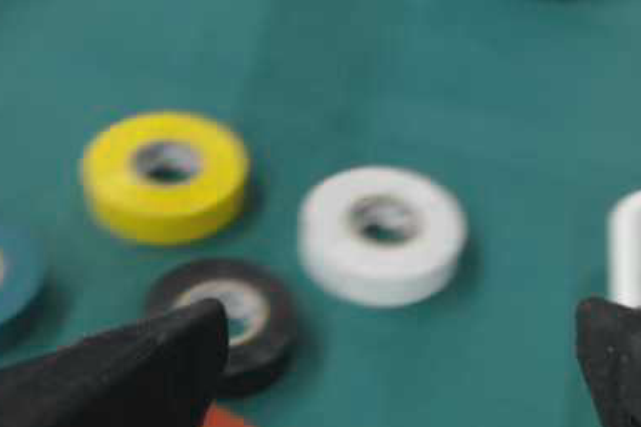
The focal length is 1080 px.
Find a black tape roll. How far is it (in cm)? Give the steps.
Pixel: (257, 302)
Opposite edges: (185, 266), (282, 372)
Size in the image = sqrt((282 - 185)**2 + (372 - 266)**2) = 144 px
True size ~ 6.5 cm
Distance = focal length * true size / size in the image = 1080 * 6.5 / 144 = 48.8 cm
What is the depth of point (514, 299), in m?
0.509
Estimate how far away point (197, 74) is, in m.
0.588
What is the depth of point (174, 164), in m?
0.530
